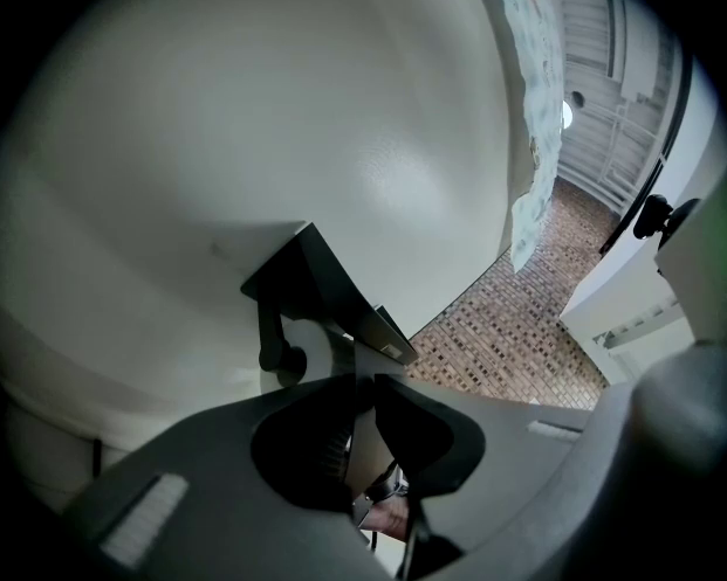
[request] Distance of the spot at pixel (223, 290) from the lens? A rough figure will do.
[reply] 14cm
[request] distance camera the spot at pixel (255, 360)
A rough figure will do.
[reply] 22cm
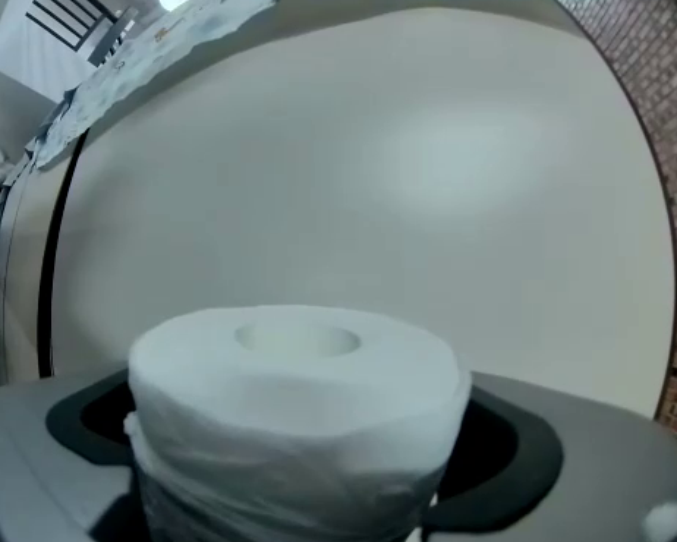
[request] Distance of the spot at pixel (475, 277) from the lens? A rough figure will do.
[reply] 12cm
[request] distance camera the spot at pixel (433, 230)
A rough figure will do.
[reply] 12cm
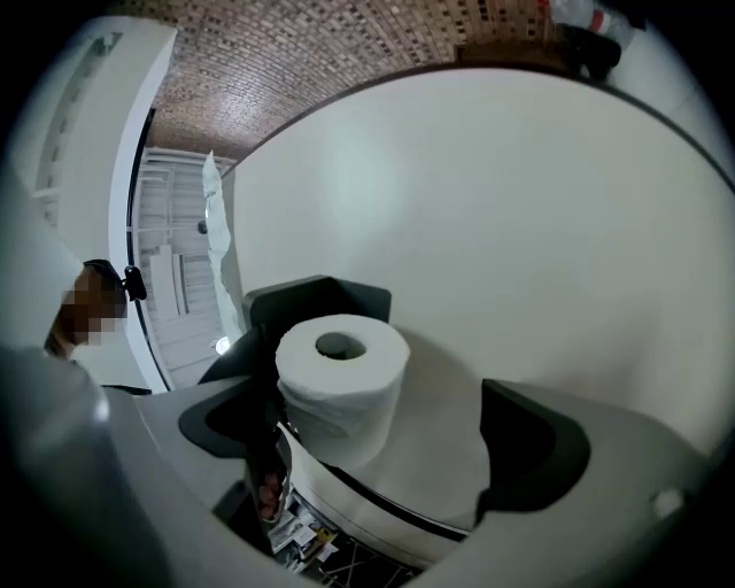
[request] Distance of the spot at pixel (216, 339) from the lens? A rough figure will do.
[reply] 328cm
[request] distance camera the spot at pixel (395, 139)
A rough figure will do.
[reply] 13cm
